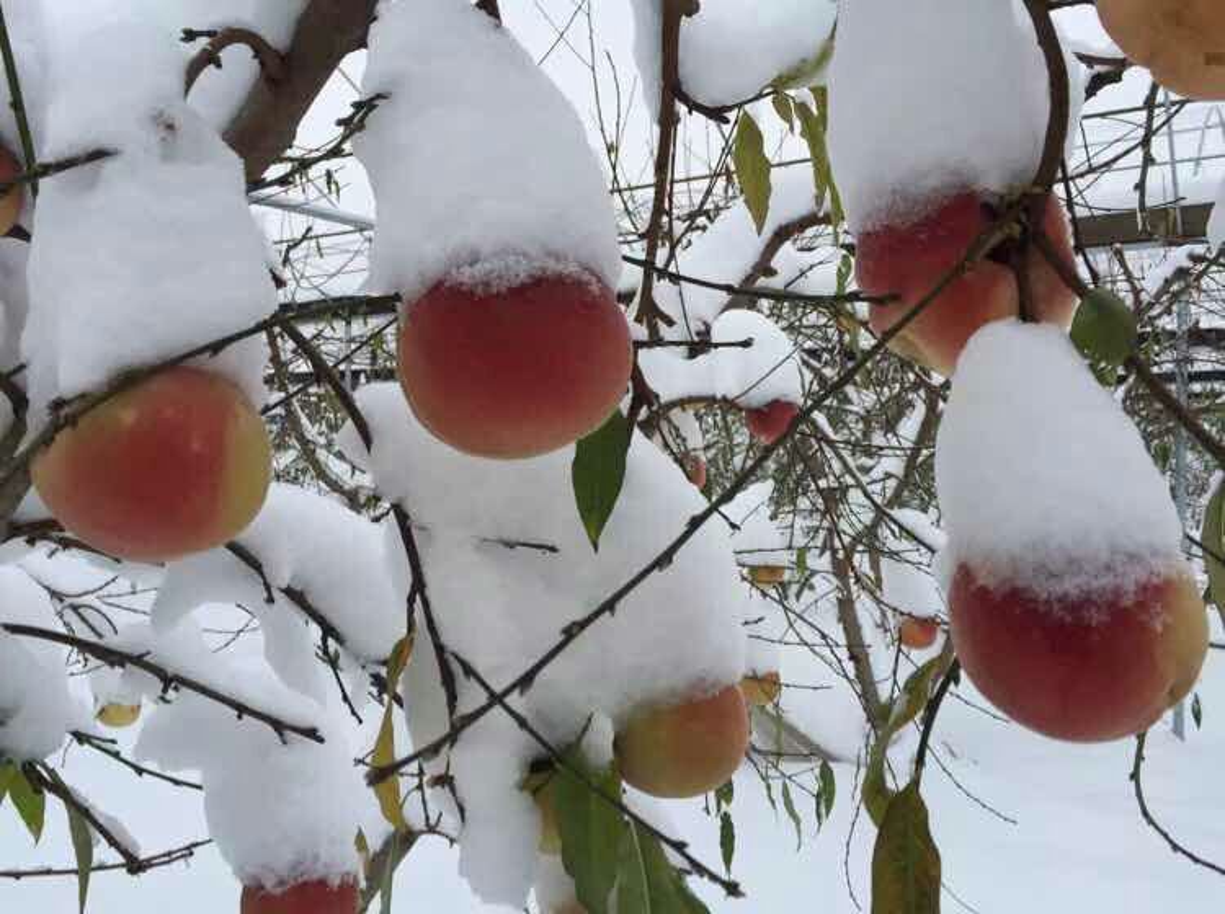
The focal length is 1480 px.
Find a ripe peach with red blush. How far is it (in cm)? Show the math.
Position in the image: (1080, 653)
Endpoints: (956, 647), (1201, 656)
Apparent span = sqrt((1201 - 956)^2 + (656 - 647)^2) = 245 px
Actual span ≈ 7.8 cm
Distance = focal length * actual span / apparent span = 1480 * 7.8 / 245 = 47.1 cm
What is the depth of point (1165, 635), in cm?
47.1
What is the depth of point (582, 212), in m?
0.527
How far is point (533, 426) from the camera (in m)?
0.524
